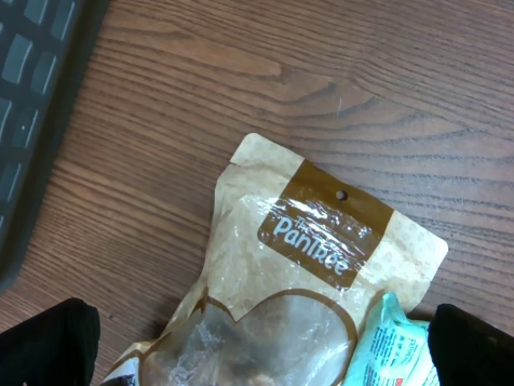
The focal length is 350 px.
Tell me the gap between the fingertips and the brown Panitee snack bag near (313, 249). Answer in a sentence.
The Euclidean distance from the gripper fingertips to the brown Panitee snack bag near (313, 249) is 13.4 centimetres.

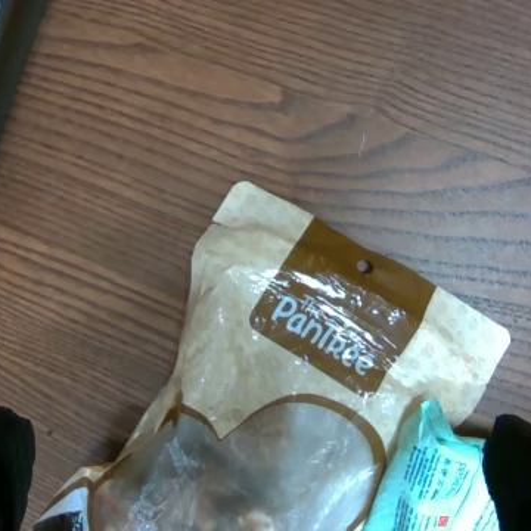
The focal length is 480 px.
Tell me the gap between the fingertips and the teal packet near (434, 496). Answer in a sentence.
The Euclidean distance from the gripper fingertips to the teal packet near (434, 496) is 15.0 centimetres.

